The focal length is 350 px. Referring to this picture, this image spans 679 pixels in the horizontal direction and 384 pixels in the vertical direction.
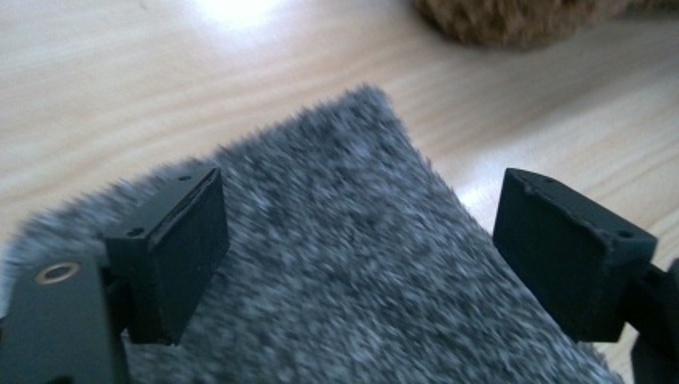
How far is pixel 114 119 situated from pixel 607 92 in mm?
243

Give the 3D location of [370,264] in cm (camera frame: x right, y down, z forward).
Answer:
(1.1, 2.5, 12.0)

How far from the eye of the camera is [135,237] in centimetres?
6.6

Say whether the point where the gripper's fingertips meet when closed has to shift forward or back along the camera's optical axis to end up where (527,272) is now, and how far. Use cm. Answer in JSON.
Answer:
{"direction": "back", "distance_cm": 2.1}

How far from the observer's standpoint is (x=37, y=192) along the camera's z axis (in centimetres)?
13.0

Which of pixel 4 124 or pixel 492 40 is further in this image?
pixel 492 40

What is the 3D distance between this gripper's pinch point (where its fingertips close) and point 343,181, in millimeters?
20

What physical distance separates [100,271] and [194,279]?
20 mm

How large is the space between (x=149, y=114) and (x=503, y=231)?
0.15 meters

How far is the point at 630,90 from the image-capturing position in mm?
185

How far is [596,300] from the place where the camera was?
0.220 ft

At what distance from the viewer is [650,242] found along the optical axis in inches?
2.48

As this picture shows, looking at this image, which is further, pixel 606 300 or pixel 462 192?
pixel 462 192

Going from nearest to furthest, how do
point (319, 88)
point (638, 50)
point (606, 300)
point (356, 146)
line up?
point (606, 300), point (356, 146), point (319, 88), point (638, 50)

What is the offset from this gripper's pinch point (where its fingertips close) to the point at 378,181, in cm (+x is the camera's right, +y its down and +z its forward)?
(1.0, 0.1, 2.2)

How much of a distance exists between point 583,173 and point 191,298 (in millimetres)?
166

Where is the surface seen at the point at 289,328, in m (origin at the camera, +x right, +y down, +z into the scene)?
(-0.016, 0.044, 0.112)

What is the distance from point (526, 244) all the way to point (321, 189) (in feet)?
0.22

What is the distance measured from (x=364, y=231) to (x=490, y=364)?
60mm

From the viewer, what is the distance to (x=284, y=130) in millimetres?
135

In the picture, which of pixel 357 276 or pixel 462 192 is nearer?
pixel 357 276

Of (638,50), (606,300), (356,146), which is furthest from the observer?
(638,50)

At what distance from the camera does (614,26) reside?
0.21 m

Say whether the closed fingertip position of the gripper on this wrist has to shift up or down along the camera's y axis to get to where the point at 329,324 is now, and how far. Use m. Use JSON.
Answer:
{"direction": "down", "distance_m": 0.048}

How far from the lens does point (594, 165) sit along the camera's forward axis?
158mm

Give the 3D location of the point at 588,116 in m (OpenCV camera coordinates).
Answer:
(0.125, -0.038, 0.173)

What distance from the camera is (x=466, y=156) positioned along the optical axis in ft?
0.51
